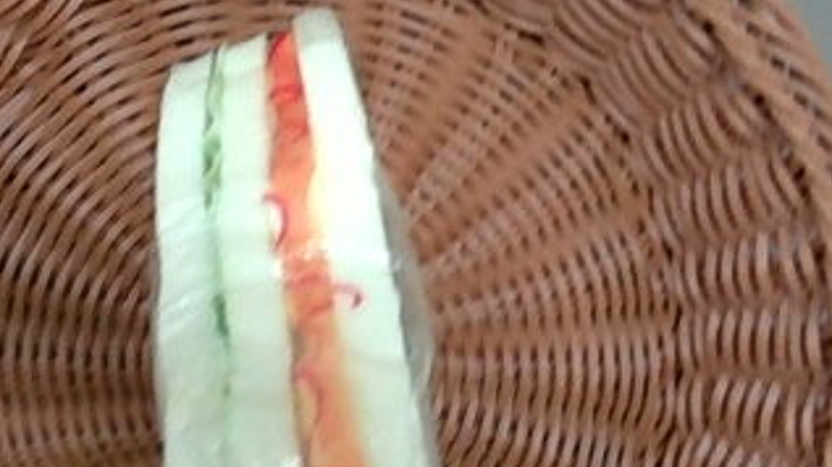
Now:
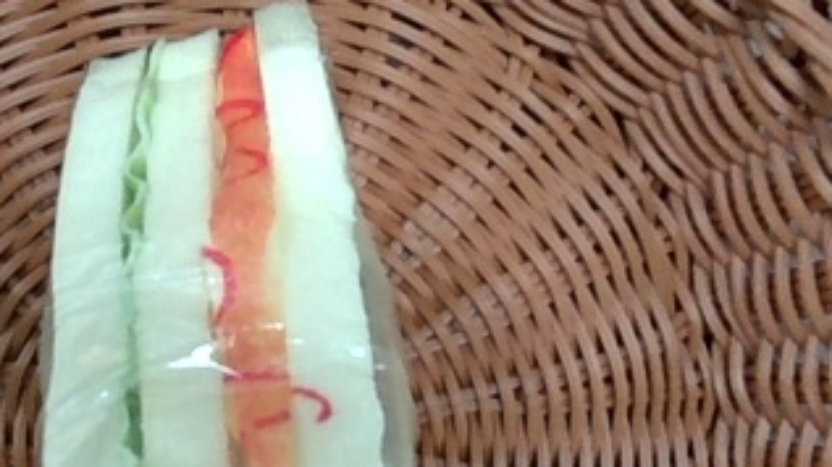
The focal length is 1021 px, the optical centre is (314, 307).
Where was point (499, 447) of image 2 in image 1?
[506, 345]
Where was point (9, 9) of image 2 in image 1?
[105, 28]
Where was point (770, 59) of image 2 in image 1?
[687, 27]
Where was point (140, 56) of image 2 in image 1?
[209, 58]
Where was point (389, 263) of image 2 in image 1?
[411, 204]
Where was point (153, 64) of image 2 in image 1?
[219, 63]
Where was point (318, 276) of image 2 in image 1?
[360, 206]
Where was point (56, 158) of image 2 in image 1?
[149, 140]
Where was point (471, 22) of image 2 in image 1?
[463, 14]
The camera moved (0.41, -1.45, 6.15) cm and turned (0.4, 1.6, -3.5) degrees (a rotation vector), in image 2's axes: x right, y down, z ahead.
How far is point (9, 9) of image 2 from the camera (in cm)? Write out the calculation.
In image 1: (105, 28)
Lens distortion: small
With the camera's turn undone = (105, 28) rotated by (-0.4, -1.6, 3.5) degrees = (93, 21)
Parallax in x = 93 − 9 = 84 px
Pixels from centre = 93 − 314 = -221 px
Depth = (focal length × move right − pixels from centre × move ahead) / parallax = (1021 × 0.41 − (-221) × 6.15) / 84 = (418.61 − (-1359.15)) / 84 = 1777.76 / 84 = 21.2 cm
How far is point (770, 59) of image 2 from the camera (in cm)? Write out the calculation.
In image 1: (687, 27)
Lens distortion: small
With the camera's turn undone = (687, 27) rotated by (-0.4, -1.6, 3.5) degrees = (670, 60)
Parallax in x = 670 − 770 = -100 px
Pixels from centre = 670 − 314 = 356 px
Depth = (focal length × move right − pixels from centre × move ahead) / parallax = (1021 × 0.41 − 356 × 6.15) / (-100) = (418.61 − 2189.4) / (-100) = -1770.79 / (-100) = 17.7 cm
